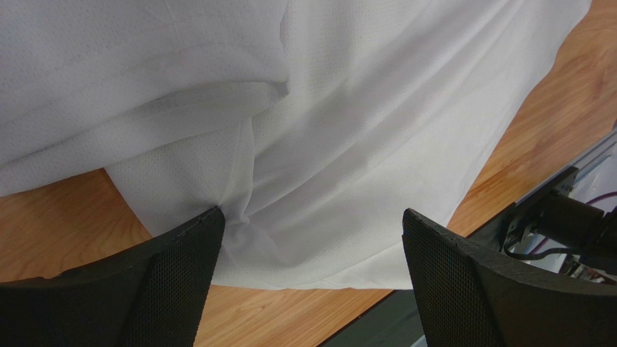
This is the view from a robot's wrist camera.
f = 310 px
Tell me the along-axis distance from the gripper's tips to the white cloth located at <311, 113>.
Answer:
4.6 centimetres
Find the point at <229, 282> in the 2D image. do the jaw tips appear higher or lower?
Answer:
Higher
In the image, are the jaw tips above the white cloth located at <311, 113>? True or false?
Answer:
False
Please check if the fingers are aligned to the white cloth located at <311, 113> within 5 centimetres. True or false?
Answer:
True
